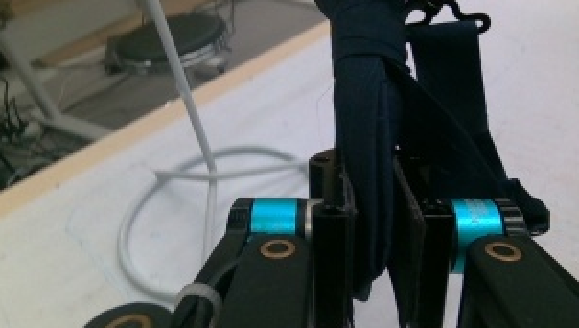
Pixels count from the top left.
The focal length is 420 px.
Question: Tell me whether the cloth at column 365, row 79 is closer to the camera than the surface at column 202, row 29. Yes or no?
Answer: yes

Question: Which one is more in the foreground, the surface at column 125, row 48 or the surface at column 91, row 56?
Answer: the surface at column 125, row 48

Question: What is the distance between the camera and the surface at column 73, row 286?
Answer: 26.2 centimetres

Question: So how far away from us is the surface at column 351, row 10 in this picture?
Answer: 8.6 centimetres

Question: If you measured straight from the surface at column 351, row 10 to the cloth at column 365, row 79 with a ruler, what would you get?
Answer: 1.7 centimetres

Question: What's the depth to the surface at column 240, row 129?
Answer: 36.3 centimetres

Question: What's the depth of the surface at column 495, row 71 in this frame?
Answer: 36.4 centimetres

